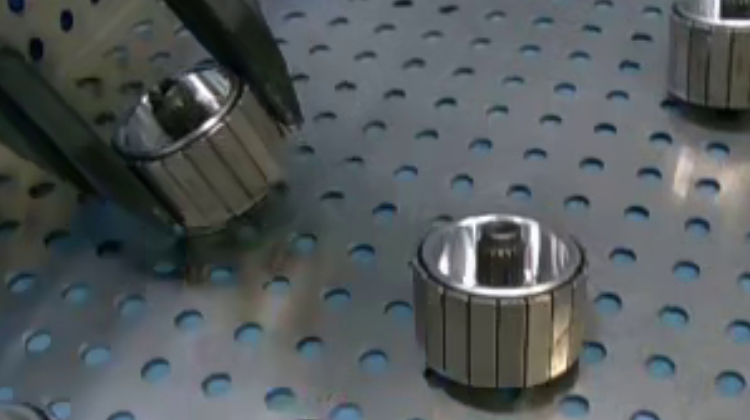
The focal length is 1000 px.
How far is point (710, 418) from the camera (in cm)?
21.3
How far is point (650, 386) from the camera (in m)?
0.22
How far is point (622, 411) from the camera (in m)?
0.21
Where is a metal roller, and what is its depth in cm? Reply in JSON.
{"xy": [499, 282], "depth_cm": 20.8}
